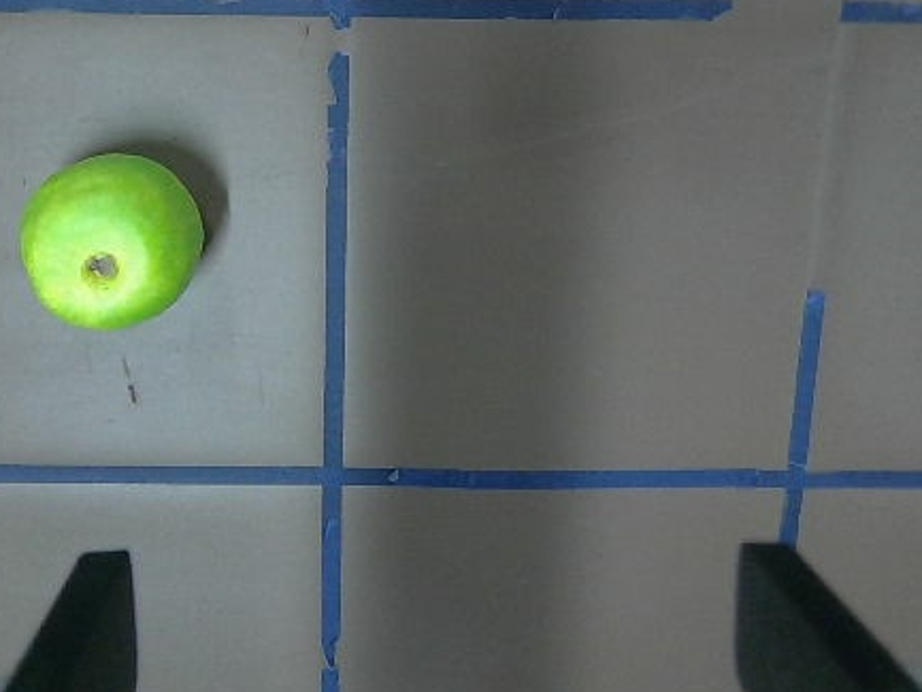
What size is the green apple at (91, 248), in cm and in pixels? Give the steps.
Actual span ≈ 8.0 cm
Edge pixels: (27, 274), (197, 206)
Apparent span = sqrt((197 - 27)^2 + (274 - 206)^2) = 183 px
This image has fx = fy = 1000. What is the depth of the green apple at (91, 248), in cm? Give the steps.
Depth = focal length * actual span / apparent span = 1000 * 8.0 / 183 = 43.7 cm
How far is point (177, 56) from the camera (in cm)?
46.4
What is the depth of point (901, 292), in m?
0.495
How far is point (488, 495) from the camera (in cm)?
51.6
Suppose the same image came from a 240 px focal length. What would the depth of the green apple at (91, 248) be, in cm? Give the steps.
Depth = focal length * actual span / apparent span = 240 * 8.0 / 183 = 10.5 cm
